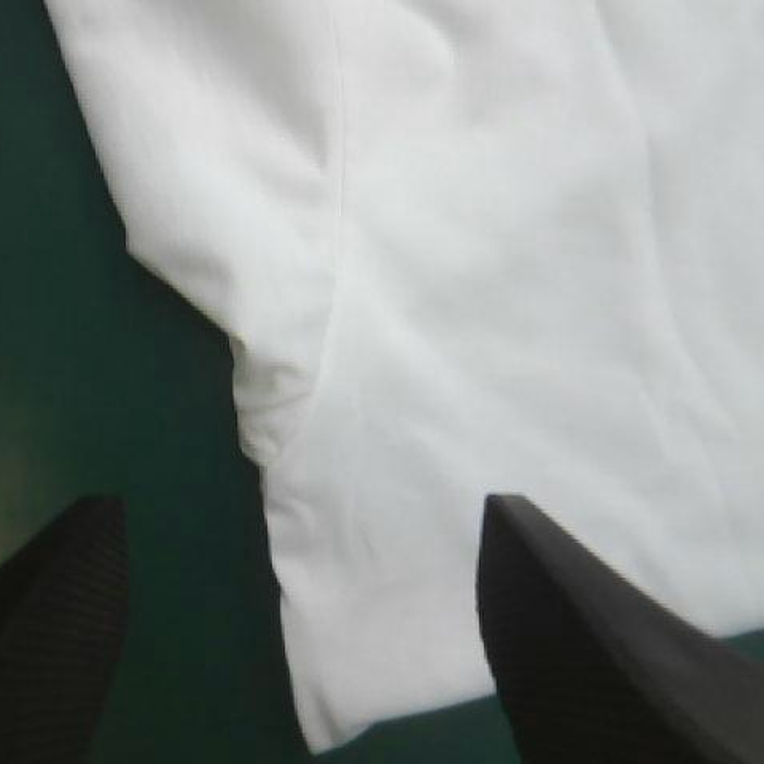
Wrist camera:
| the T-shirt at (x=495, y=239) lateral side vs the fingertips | right |
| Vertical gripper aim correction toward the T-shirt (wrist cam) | up |
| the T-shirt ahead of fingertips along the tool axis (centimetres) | 12.8 |
